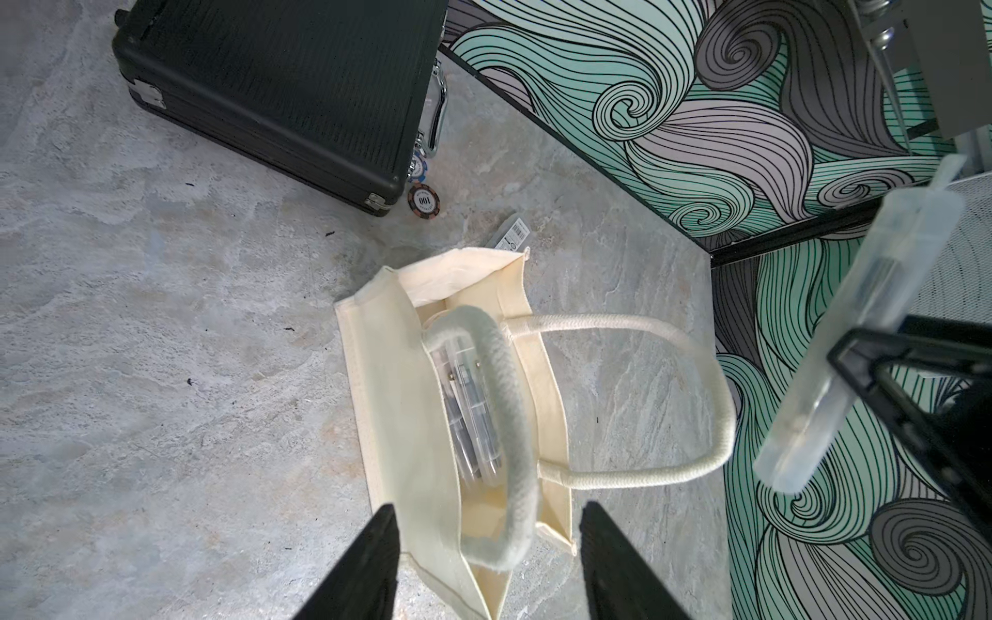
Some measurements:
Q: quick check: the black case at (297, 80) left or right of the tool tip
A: Easy: left.
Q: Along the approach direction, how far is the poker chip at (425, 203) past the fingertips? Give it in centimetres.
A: About 36.7 cm along the axis.
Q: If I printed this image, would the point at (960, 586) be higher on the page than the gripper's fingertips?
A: No.
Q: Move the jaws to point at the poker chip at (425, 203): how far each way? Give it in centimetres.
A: Move 7.7 cm left and 1.3 cm up.
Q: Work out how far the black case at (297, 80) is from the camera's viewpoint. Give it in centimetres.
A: Around 30.1 cm.
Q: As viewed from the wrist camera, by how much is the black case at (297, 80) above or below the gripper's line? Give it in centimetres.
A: That's 12.3 cm up, gripper frame.
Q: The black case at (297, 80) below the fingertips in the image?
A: No.
